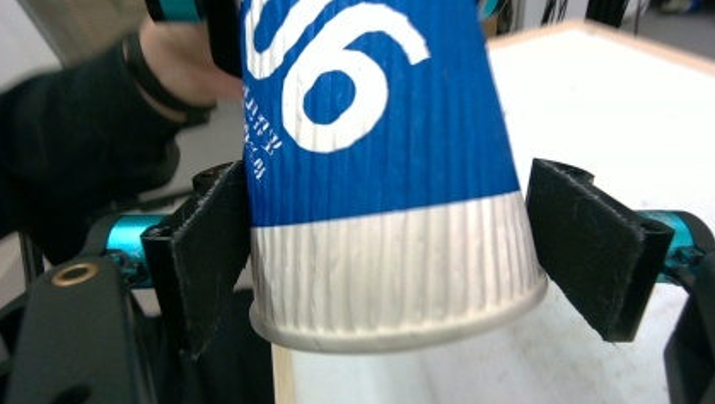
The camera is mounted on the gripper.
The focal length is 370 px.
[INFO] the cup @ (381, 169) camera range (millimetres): 74
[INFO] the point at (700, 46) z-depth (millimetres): 1949
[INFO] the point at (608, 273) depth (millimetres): 77
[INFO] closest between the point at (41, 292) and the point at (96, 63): point at (41, 292)
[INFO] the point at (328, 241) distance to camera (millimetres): 75
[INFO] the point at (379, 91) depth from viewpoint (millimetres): 74
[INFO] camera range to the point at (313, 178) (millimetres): 80
